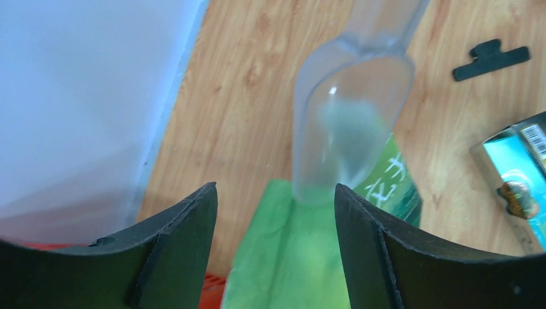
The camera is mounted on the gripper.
Q1. Identify whether the translucent scoop at pixel x=355, y=76 is left or right of the gripper in the image. Reply in plain English.
A1. Right.

Q2. 0.4 inches forward along the gripper axis — would that still leave it short of the translucent scoop at pixel x=355, y=76?
A2. yes

Q3. Which way, and how far, should the hand shift sideways to be centered on the box at pixel x=508, y=156? Reply in plain English.
A3. That's 11.6 inches to the right.

Q4. Measure the gap from the fingertips to the green bag at pixel x=287, y=275. Reply in plain English.
A4. About 3.9 inches straight-line.

